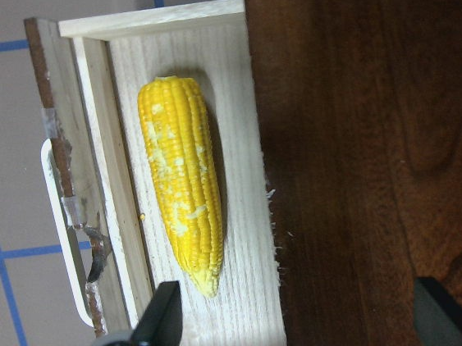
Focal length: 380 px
whats the distance to the white handle at pixel column 66, row 233 from the gripper fingers
[1] 2.224 metres [2] 0.483 metres [3] 1.036 metres [4] 0.225 metres

4

